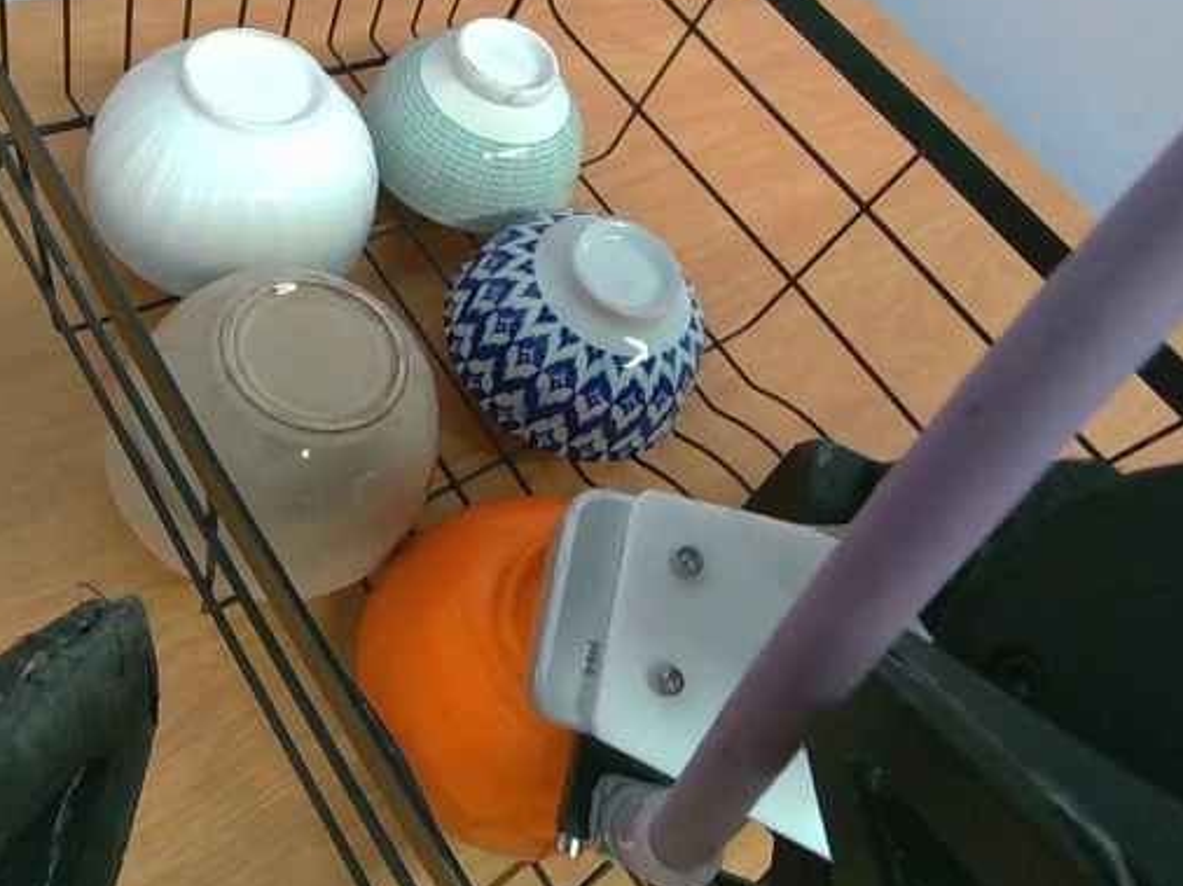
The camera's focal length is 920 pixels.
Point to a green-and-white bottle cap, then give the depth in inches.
I can't find the green-and-white bottle cap in this picture.
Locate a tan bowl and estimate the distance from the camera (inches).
(293, 419), 10.5 inches
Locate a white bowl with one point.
(232, 164)
